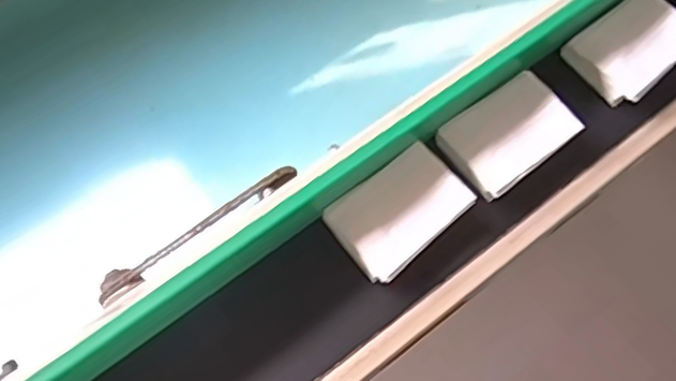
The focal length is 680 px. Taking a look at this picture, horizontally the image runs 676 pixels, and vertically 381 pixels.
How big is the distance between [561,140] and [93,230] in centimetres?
201.4

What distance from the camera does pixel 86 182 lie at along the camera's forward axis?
7.293 feet

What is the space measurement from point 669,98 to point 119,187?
1976 millimetres

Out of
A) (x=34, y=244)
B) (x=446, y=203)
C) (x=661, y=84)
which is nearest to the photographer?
(x=446, y=203)

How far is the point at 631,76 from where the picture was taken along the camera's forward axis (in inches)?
23.31

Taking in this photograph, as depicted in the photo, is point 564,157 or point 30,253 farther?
point 30,253

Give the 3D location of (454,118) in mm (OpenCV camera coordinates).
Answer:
(100, -61, 579)

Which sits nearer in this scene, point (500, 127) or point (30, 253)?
point (500, 127)

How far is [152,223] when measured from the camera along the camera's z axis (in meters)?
2.40

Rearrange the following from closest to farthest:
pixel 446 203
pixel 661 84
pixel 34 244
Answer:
pixel 446 203 < pixel 661 84 < pixel 34 244

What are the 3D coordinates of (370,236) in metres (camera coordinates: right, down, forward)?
(0.025, 0.036, 0.532)

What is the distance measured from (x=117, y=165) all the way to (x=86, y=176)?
103 mm

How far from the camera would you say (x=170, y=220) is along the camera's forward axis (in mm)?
2428

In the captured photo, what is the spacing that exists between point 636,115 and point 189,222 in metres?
2.08

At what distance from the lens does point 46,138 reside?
2.09 metres

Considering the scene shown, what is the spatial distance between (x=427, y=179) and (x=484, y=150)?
0.06 metres

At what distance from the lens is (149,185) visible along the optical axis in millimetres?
2346

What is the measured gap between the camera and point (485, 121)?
57.6cm

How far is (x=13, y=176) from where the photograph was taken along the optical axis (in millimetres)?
2074

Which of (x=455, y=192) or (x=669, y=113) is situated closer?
(x=455, y=192)

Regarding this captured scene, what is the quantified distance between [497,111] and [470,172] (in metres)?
0.06

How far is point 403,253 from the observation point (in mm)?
529

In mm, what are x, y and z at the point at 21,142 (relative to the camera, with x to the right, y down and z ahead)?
(-945, -144, 2041)
